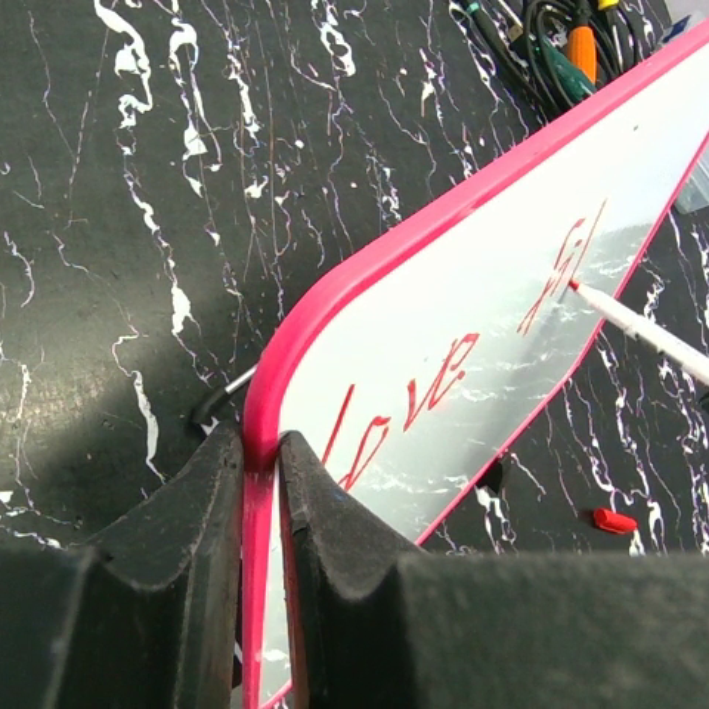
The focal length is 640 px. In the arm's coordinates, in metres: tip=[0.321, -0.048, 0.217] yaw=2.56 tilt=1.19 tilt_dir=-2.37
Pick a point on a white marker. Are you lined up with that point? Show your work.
White marker: pixel (696, 362)
Going straight down, the gripper lands at: (66, 484)
Offset right in the picture: about 0.223 m
Offset up in the picture: about 0.051 m
Picture right, in the arm's axes = (cos(yaw), sin(yaw)) = (cos(2.56), sin(2.56)) = (-0.836, 0.549)
Picture up, in the arm's axes = (-sin(yaw), cos(yaw)) = (-0.549, -0.836)
Move = offset right * picture right + offset up * picture up = 0.223 * (-0.836, 0.549) + 0.051 * (-0.549, -0.836) = (-0.214, 0.080) m
Target = tip + move = (0.321, -0.048) + (-0.214, 0.080) = (0.107, 0.032) m
Distance to move = sqrt((-0.214)^2 + 0.080^2) = 0.228 m
Lined up (within 0.02 m)? 0.228 >= 0.02, so no
